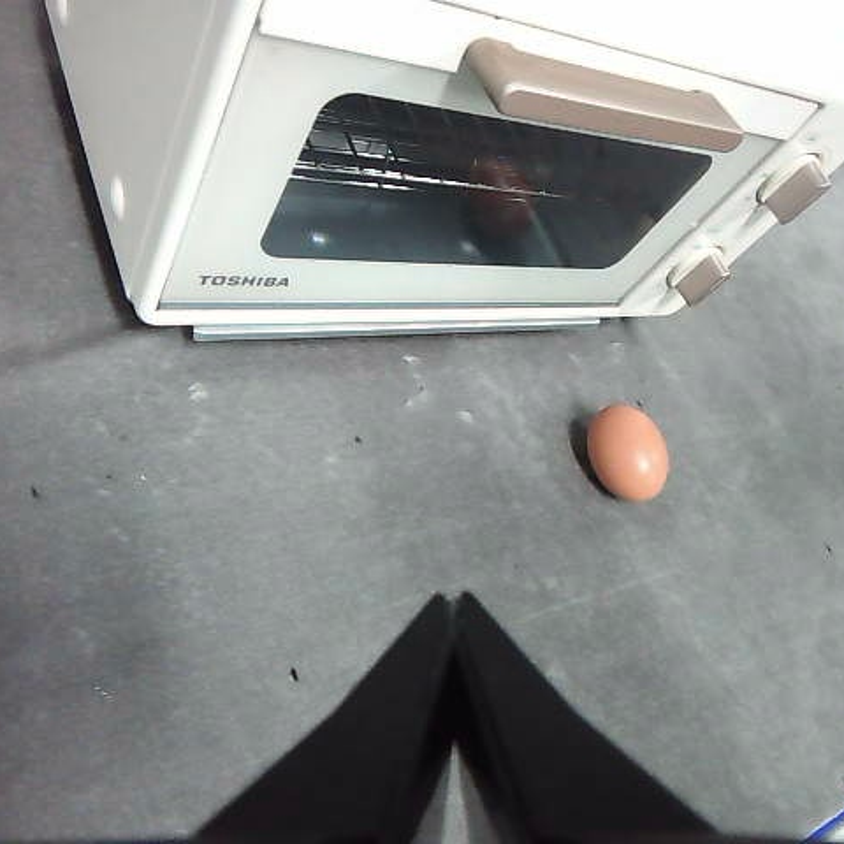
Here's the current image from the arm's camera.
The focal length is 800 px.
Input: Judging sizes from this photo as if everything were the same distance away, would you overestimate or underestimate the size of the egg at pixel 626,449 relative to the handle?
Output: Underestimate
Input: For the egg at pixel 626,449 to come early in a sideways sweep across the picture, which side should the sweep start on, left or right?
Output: Right
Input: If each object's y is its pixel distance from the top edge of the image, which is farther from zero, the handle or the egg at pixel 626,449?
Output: The egg
